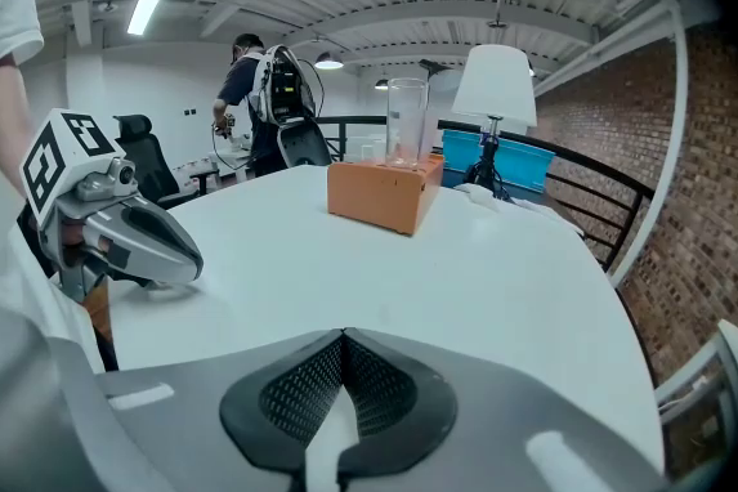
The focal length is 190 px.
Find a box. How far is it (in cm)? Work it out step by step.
Pixel: (389, 197)
Endpoints: (385, 166), (389, 229)
Apparent size = √((389 - 385)² + (229 - 166)²) = 63 px
Actual size ≈ 8.5 cm
Distance from the camera = focal length · actual size / apparent size = 190 · 8.5 / 63 = 25.6 cm
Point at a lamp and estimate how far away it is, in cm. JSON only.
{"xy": [496, 92], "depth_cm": 28.7}
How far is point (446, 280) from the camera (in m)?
0.187
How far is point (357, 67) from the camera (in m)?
4.465
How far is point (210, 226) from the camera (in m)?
0.289
